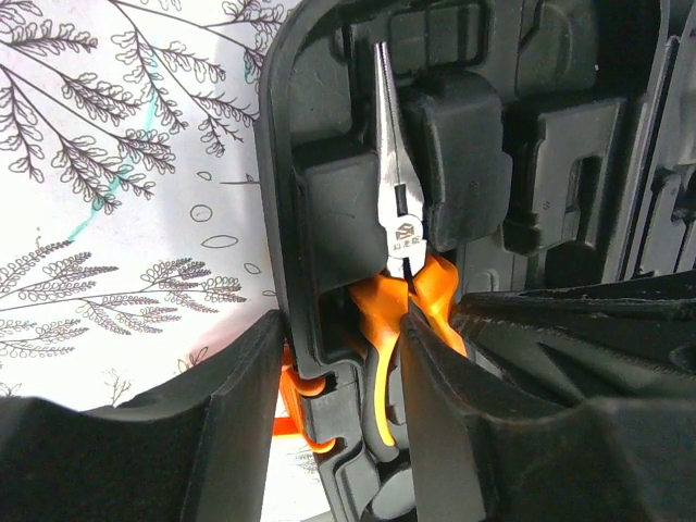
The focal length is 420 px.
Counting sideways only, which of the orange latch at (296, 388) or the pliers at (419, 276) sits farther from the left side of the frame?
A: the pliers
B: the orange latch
A

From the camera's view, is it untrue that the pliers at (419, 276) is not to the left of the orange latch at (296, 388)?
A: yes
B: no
B

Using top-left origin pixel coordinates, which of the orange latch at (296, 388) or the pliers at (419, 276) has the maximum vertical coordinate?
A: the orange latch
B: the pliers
A

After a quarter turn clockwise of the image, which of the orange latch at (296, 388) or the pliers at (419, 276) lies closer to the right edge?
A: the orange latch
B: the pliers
B

